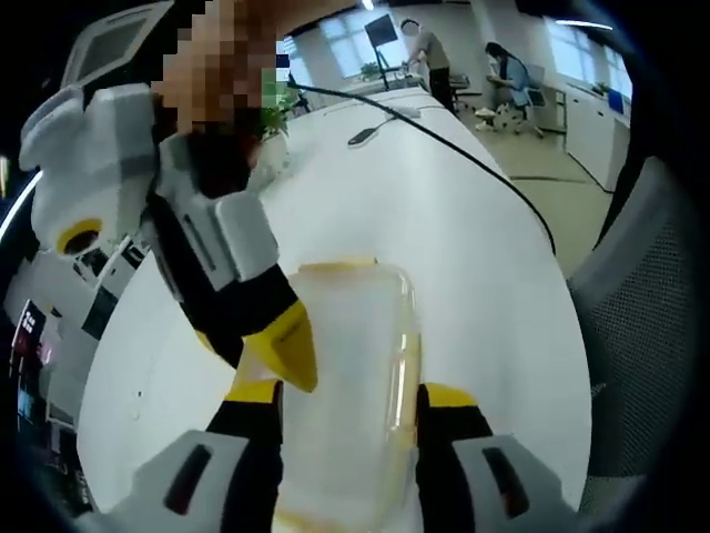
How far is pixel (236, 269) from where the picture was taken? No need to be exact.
Somewhere near 8 cm.
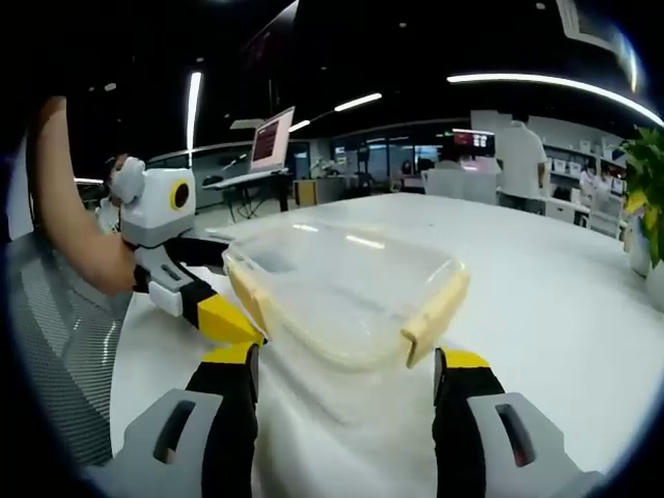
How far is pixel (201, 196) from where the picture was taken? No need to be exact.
Somewhere near 478 cm.
